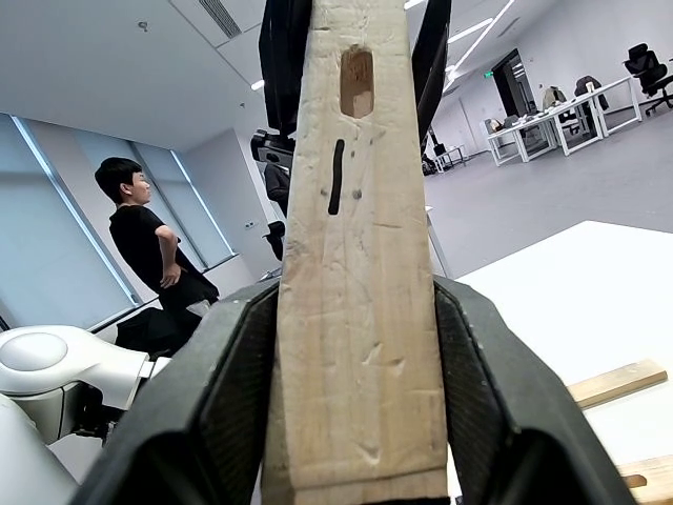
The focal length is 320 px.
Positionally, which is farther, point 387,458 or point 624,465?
point 624,465

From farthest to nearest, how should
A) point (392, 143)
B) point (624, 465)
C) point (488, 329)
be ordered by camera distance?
point (624, 465) > point (392, 143) > point (488, 329)

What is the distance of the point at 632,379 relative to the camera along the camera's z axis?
1.068 feet

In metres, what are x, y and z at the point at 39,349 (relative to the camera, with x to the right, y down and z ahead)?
(-0.258, 0.068, 0.265)

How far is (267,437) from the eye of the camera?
67 mm

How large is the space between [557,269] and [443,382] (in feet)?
2.205

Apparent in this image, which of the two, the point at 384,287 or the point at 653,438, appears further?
the point at 653,438

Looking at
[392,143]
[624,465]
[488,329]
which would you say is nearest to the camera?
[488,329]

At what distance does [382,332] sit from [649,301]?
1.770ft

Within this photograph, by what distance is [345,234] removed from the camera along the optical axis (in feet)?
0.260

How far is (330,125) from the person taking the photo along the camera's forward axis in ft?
0.287

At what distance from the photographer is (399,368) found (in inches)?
2.72

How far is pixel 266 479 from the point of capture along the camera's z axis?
0.065m

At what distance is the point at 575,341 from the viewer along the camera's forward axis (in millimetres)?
432

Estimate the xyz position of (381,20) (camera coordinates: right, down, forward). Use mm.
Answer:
(11, -79, 102)

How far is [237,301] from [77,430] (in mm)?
334

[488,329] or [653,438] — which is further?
[653,438]

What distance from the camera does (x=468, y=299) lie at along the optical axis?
0.223 ft

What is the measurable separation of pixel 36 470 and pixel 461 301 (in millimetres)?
253

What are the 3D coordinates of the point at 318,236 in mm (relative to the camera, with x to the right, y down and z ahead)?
(-7, -8, 79)

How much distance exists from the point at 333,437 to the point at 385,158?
0.068 m

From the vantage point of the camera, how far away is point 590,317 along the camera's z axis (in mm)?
459
